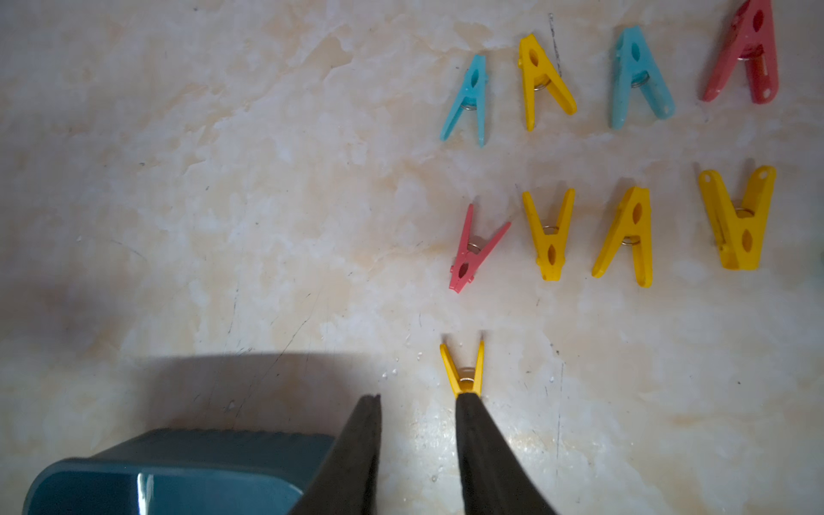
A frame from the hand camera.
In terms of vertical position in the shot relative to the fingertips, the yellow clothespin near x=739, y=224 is further up.
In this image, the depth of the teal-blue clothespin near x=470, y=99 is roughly 0.198 m.
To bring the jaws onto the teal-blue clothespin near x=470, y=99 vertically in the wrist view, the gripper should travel 0.088 m up.
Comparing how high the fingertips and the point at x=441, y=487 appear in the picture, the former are higher.
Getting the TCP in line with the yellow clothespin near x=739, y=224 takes 0.183 m to the right and 0.029 m up.
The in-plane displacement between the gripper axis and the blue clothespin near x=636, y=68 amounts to 0.134 m to the right and 0.104 m up.
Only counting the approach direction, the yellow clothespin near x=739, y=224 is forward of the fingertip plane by 0.091 m.
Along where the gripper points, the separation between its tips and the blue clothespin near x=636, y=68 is 0.143 m.
